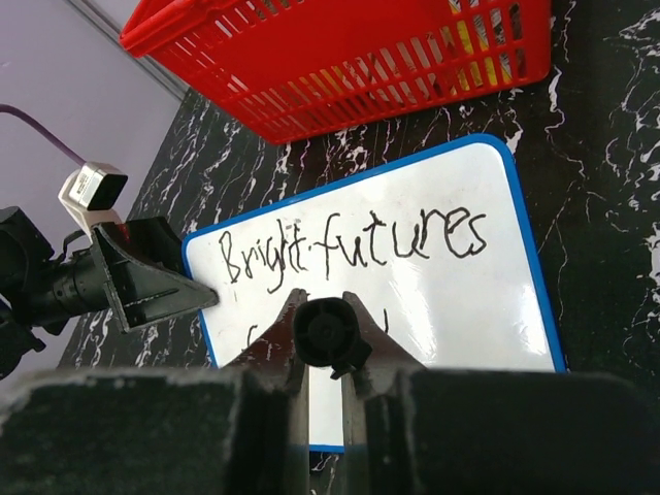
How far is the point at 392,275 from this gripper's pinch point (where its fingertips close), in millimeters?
142

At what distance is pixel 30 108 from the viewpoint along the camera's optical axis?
2.286ft

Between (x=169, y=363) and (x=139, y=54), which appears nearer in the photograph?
(x=139, y=54)

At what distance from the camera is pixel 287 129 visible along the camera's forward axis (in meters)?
0.564

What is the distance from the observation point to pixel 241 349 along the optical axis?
36.8 cm

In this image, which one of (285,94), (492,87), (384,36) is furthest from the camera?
(285,94)

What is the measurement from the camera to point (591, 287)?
0.308 m

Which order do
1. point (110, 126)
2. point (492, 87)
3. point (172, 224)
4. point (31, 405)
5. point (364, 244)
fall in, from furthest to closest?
point (110, 126)
point (172, 224)
point (492, 87)
point (364, 244)
point (31, 405)

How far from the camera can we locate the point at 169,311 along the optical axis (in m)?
0.365

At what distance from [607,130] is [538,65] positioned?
91 mm

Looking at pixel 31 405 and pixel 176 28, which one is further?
pixel 176 28

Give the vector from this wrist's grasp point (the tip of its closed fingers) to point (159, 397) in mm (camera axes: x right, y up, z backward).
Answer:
(-13, 7, 116)

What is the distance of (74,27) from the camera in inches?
29.83

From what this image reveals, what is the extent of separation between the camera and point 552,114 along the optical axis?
1.282 ft

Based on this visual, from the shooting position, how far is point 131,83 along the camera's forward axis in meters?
0.845

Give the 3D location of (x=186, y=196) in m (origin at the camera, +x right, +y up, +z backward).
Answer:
(-0.261, 0.098, -0.709)

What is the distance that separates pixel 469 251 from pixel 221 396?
0.241m

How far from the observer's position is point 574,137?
1.207ft

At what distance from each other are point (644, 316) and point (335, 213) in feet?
0.757

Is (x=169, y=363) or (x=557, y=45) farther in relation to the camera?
(x=169, y=363)

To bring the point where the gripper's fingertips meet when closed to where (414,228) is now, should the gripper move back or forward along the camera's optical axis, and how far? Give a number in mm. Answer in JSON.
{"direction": "forward", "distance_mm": 123}

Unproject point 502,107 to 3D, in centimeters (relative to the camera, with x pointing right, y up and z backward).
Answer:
(17.9, 15.3, -42.7)

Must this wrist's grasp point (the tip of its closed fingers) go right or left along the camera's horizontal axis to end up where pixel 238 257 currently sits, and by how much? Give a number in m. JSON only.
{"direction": "left", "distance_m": 0.082}

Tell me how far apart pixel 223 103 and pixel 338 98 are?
0.520ft

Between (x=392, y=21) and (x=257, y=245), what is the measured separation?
239 millimetres

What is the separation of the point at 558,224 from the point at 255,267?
26.1 cm

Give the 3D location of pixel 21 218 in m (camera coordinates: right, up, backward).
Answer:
(-0.286, 0.031, -0.364)
